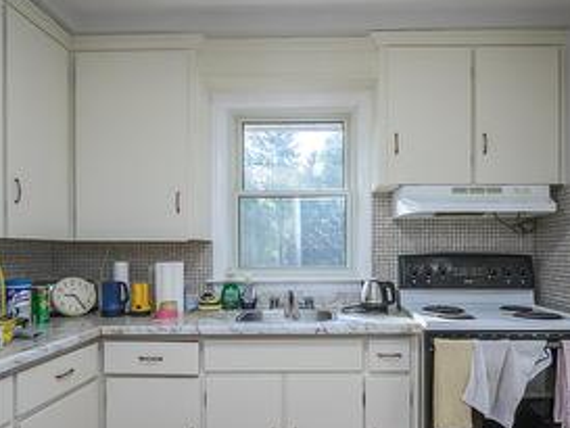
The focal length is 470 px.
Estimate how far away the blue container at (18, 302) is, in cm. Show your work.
Opposite edges: (18, 277), (18, 320)
Real size ≈ 19.2 cm
Size in pixels = 320 - 277 = 43 px
Distance = focal length × real size / size in pixels = 470 × 19.2 / 43 = 209.9 cm
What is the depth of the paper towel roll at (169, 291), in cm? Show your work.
Opposite edges: (178, 261), (178, 315)
Real size ≈ 29.0 cm
Size in pixels = 315 - 261 = 54 px
Distance = focal length × real size / size in pixels = 470 × 29.0 / 54 = 252.4 cm
